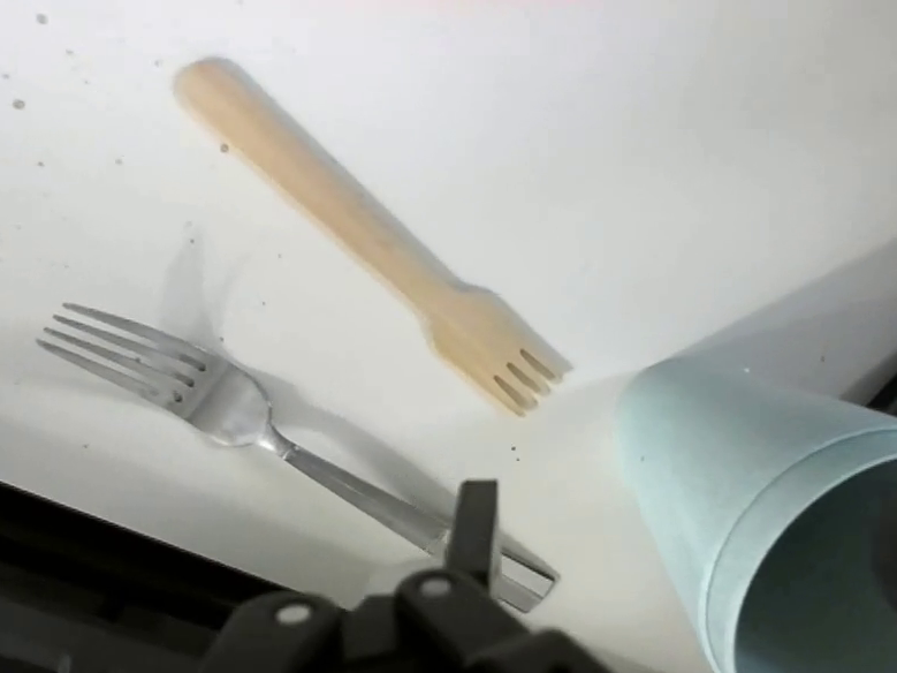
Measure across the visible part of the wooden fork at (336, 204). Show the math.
Real size: about 16.0 cm
Edge pixels: (188, 67), (542, 395)
Apparent size = sqrt((542 - 188)^2 + (395 - 67)^2) = 483 px
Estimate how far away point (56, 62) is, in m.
0.253
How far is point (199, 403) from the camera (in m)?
0.293
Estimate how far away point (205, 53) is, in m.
0.261
